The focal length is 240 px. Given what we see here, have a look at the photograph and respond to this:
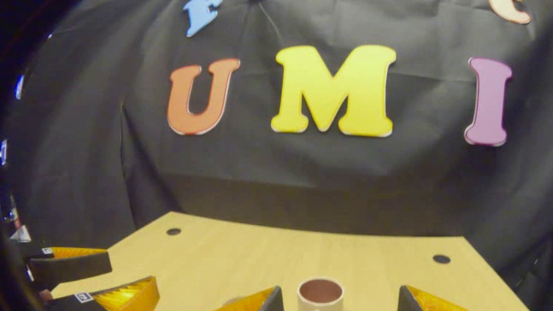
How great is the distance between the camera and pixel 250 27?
738 millimetres

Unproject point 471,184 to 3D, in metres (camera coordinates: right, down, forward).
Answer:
(0.590, 0.085, 0.535)

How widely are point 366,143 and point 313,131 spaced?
0.531ft

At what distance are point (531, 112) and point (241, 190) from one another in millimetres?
1044

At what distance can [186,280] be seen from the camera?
1.514 feet

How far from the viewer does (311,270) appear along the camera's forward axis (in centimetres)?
50.1

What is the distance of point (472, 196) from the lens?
0.536m

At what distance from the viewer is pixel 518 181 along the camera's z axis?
0.457m

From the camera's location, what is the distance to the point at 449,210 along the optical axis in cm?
57.1

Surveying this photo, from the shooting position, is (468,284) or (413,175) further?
(413,175)

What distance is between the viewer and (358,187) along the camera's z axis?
0.656 m

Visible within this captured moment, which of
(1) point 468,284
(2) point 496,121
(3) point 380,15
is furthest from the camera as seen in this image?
(3) point 380,15

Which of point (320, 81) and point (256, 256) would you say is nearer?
point (256, 256)

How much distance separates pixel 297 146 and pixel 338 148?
0.126 meters

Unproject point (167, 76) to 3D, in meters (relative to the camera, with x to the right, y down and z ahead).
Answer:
(-0.462, -0.368, 0.834)

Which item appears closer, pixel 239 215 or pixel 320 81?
pixel 320 81

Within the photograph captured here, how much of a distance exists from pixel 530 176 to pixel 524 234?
0.272 metres

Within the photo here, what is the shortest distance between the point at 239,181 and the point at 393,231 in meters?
0.535

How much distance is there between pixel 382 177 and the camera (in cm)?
62.9

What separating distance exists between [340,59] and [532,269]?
1.203 meters

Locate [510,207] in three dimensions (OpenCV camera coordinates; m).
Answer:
(0.767, 0.173, 0.475)

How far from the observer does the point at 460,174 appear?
1.793 feet

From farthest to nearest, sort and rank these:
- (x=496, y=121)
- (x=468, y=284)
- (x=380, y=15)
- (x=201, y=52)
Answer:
1. (x=201, y=52)
2. (x=380, y=15)
3. (x=496, y=121)
4. (x=468, y=284)
